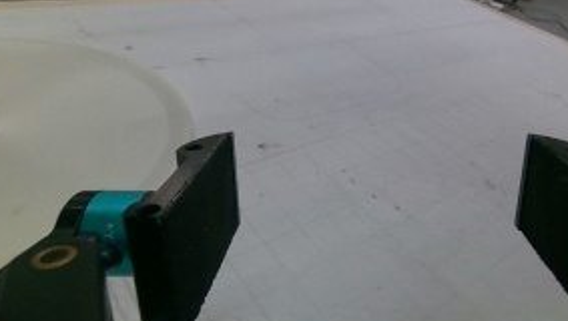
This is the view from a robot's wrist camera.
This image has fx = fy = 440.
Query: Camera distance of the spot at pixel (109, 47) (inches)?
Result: 13.8
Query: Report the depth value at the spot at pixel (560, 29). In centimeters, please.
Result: 270.7
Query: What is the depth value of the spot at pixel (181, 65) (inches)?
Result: 13.5
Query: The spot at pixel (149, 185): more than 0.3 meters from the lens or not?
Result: No.
